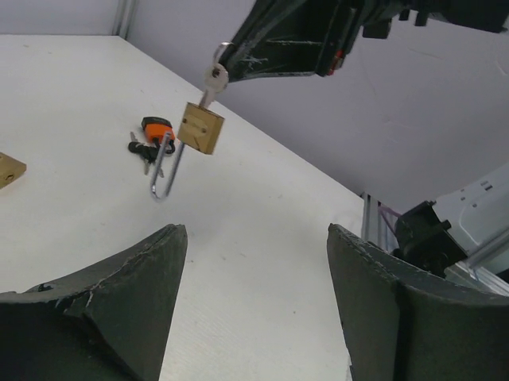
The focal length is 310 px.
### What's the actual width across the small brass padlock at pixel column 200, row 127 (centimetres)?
2.7 centimetres, roughly.

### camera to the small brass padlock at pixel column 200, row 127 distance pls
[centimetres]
The depth is 20.1 centimetres.

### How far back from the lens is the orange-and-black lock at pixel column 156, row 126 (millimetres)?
Somewhere near 487 millimetres.

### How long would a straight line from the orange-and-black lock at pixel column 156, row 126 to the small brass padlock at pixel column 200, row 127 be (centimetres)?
Around 31.6 centimetres, point to point.

